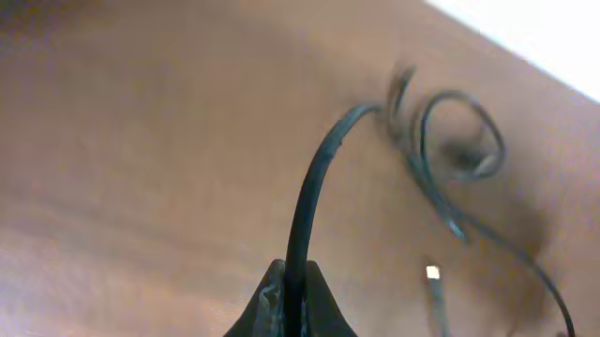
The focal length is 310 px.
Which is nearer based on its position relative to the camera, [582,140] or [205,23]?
[205,23]

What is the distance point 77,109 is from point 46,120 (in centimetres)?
2.4

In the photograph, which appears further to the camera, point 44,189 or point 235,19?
point 235,19

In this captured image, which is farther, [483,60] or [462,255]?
[483,60]

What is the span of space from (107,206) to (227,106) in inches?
5.29

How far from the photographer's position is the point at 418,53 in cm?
35.9

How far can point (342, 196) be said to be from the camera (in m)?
0.311

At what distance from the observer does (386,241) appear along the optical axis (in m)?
0.319

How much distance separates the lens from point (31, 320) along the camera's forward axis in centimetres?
22.9

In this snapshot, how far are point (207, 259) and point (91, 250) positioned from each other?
0.302ft

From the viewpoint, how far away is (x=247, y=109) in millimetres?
294

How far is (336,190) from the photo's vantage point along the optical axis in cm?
31.0

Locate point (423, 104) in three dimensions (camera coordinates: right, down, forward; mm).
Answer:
(142, -75, 352)

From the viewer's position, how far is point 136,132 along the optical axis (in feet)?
0.867

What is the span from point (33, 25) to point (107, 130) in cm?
10.5

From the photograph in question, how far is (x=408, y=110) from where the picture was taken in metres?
0.345

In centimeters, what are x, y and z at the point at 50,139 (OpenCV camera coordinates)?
(-20.5, -2.5, 24.6)
